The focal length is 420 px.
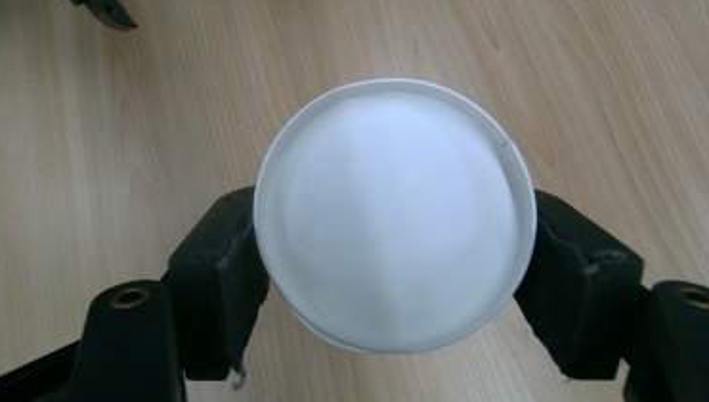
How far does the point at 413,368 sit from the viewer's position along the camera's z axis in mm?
263

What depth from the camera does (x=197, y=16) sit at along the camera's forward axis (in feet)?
1.063

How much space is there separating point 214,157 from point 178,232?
5.8cm

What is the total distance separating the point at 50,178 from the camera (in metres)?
0.296

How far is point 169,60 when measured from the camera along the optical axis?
0.316 m

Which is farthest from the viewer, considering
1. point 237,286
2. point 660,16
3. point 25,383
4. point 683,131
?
point 660,16

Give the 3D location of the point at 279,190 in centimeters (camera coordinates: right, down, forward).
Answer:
(-1.5, -0.2, 8.4)

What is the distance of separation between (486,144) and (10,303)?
333 mm

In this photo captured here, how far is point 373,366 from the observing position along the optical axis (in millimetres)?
264

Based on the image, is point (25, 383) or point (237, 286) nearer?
point (237, 286)

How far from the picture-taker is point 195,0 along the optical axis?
0.327 m

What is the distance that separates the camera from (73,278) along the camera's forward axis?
0.917 ft

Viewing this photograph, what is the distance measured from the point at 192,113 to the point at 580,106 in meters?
0.285

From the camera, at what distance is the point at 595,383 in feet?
0.852

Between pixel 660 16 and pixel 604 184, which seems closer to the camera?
pixel 604 184

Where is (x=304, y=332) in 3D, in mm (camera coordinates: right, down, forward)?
(-32, 85, 269)

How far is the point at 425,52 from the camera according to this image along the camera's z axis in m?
0.314

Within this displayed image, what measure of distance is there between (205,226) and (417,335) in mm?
45

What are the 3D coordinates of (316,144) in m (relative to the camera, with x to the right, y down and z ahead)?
(-0.008, -0.012, 0.086)

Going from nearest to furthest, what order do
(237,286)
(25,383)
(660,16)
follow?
(237,286) < (25,383) < (660,16)

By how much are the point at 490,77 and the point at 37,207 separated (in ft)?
1.122

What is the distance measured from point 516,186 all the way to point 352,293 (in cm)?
3.9
